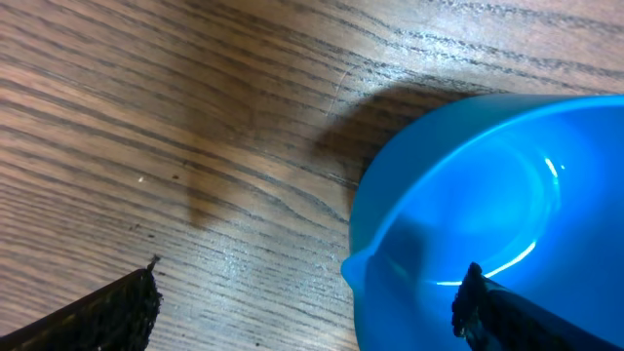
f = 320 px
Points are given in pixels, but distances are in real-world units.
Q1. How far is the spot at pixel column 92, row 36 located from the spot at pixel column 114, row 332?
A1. About 8 cm apart.

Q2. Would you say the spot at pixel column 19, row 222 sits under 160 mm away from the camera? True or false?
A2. true

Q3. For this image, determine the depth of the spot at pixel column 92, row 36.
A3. It's roughly 9 cm from the lens.

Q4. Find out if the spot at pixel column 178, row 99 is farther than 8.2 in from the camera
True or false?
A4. false

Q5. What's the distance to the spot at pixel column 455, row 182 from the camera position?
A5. Close to 11 cm.

